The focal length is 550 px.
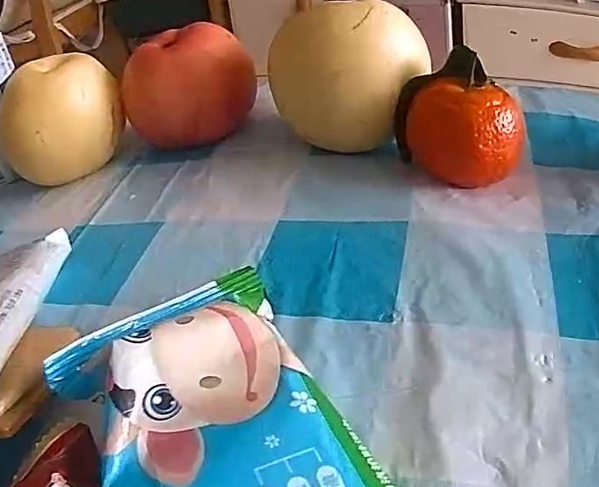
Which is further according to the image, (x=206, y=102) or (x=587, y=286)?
(x=206, y=102)

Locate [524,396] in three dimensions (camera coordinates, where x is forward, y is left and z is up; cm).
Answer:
(14.5, -6.6, -4.3)

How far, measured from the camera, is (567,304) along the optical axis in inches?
6.70

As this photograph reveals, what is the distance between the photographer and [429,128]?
8.99 inches

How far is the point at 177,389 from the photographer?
13.0 cm

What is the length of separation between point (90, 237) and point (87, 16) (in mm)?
1377

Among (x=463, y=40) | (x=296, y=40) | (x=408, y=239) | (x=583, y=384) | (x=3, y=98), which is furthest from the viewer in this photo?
(x=463, y=40)

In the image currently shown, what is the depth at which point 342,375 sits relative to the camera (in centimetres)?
16.2

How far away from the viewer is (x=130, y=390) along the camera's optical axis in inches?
4.95

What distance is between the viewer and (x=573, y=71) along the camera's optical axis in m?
1.118

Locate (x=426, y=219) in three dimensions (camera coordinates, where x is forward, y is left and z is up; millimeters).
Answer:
(219, -51, 11)

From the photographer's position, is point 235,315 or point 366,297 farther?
point 366,297

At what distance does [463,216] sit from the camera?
218mm

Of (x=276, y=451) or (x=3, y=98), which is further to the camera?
(x=3, y=98)

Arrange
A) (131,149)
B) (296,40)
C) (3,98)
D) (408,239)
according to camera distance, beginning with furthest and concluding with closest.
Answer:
(131,149), (3,98), (296,40), (408,239)

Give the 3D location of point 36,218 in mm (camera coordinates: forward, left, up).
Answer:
(284, 147, 20)

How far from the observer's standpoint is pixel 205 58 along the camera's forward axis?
0.277 meters

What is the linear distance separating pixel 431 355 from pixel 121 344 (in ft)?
0.303

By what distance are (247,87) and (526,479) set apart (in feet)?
0.802

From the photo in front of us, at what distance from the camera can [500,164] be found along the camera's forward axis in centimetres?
22.1

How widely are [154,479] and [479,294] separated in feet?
0.405

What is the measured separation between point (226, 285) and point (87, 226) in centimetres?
12.9

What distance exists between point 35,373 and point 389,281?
0.412 ft
